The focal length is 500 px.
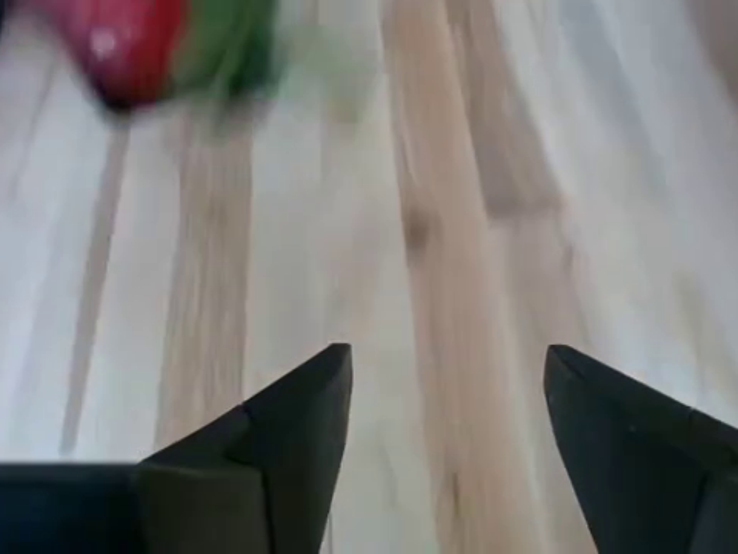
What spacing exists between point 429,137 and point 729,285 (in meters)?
0.165

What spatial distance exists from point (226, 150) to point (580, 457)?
284mm

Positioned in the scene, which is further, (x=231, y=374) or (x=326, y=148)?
(x=326, y=148)

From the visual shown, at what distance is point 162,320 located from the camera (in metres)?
0.275

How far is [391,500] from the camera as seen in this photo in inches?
8.13

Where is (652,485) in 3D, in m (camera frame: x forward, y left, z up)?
(0.065, -0.039, -0.029)

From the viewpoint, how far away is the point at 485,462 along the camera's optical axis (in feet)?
0.666

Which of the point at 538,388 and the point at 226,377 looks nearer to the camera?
the point at 538,388

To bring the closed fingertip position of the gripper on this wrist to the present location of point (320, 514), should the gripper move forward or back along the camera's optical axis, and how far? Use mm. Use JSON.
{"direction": "back", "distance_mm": 24}

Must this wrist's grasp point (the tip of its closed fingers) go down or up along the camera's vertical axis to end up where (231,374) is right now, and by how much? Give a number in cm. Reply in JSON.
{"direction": "down", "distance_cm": 2.9}

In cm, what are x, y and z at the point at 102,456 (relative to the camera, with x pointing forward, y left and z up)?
(25.0, 13.0, -8.7)

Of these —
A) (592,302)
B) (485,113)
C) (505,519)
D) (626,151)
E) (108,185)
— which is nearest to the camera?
(505,519)

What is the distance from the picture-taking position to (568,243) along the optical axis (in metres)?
0.232

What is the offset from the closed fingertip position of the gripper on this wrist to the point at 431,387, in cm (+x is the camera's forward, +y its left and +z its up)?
(11.4, -1.0, -3.0)

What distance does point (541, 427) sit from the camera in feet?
0.665

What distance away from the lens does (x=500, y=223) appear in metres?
0.246

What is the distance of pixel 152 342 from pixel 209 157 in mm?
119

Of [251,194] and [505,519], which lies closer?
[505,519]

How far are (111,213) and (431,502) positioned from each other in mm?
254

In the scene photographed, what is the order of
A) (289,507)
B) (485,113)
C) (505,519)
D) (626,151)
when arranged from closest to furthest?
1. (289,507)
2. (505,519)
3. (626,151)
4. (485,113)

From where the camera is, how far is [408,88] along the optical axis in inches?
11.77

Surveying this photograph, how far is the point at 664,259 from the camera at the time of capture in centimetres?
21.7

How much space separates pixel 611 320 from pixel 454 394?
0.251 feet

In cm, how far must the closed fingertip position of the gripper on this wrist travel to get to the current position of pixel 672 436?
5.1

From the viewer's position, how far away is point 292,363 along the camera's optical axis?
0.244 metres

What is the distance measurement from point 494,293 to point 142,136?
0.257 meters

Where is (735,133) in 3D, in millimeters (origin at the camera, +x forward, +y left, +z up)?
(232, -181, 71)
